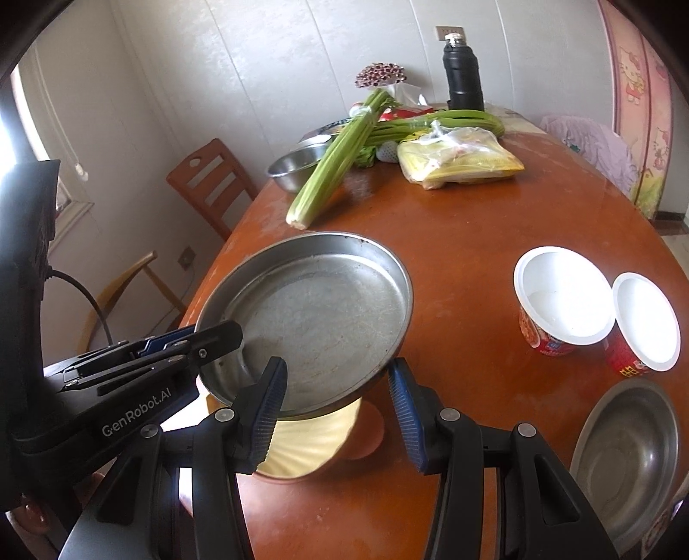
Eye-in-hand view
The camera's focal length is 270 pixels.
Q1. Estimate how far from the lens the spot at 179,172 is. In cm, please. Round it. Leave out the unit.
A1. 84

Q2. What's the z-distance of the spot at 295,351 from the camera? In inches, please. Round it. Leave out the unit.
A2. 6

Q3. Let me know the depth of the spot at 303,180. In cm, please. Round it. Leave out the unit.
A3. 49

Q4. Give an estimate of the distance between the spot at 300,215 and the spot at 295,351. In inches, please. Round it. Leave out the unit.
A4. 12

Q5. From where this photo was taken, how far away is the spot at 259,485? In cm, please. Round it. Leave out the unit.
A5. 19

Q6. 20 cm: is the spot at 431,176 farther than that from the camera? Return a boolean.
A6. true

